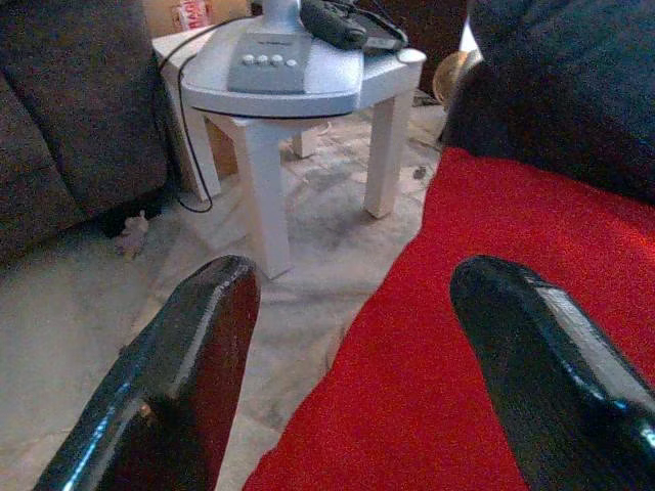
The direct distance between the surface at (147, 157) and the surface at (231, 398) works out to 31.9 inches.
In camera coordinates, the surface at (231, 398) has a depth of 3.2 inches.
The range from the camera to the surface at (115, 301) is 30.0 inches.
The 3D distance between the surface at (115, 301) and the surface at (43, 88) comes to 14.7 inches.
